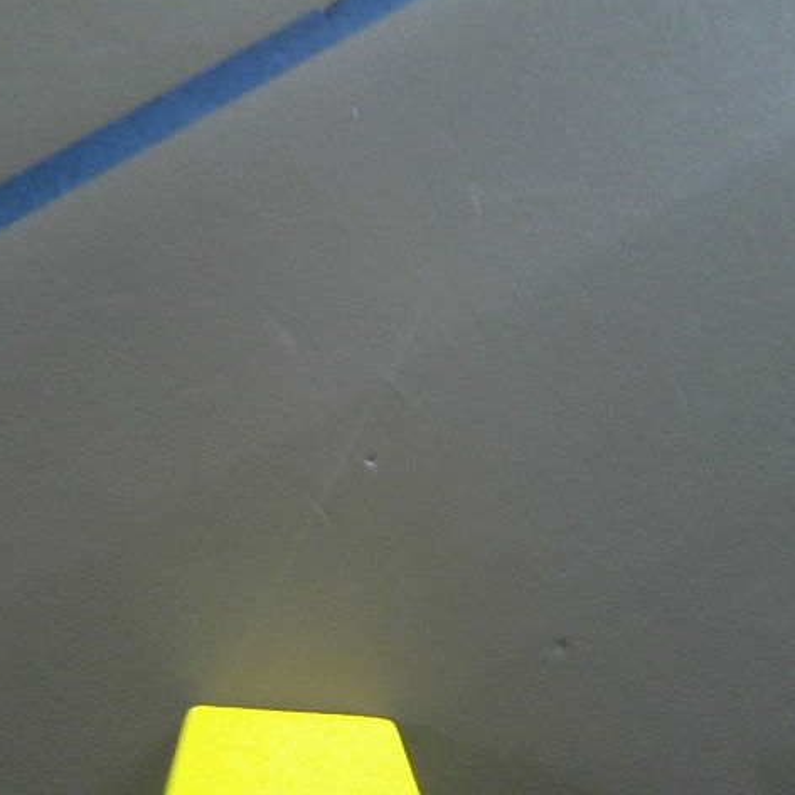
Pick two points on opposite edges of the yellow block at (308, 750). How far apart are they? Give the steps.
Real size ≈ 4.6 cm
Edges: (177, 750), (403, 750)
Size in pixels = 403 − 177 = 226 px
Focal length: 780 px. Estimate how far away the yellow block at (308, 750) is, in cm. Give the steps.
Depth = focal length × real size / size in pixels = 780 × 4.6 / 226 = 15.9 cm
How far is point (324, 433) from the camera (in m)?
0.178
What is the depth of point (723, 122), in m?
0.183
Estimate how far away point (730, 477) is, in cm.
18.3
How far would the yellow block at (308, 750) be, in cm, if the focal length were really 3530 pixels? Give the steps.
Depth = focal length × real size / size in pixels = 3530 × 4.6 / 226 = 71.8 cm
